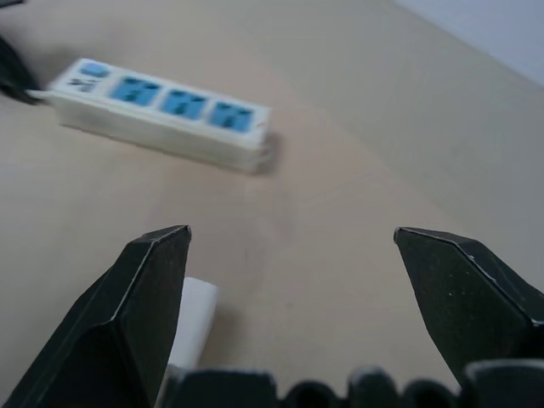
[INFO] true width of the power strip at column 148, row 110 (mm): 58
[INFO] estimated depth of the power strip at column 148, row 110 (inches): 9.9
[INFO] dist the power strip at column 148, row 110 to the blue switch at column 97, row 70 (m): 0.060
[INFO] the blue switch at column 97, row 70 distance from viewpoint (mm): 264
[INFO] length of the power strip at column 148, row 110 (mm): 165
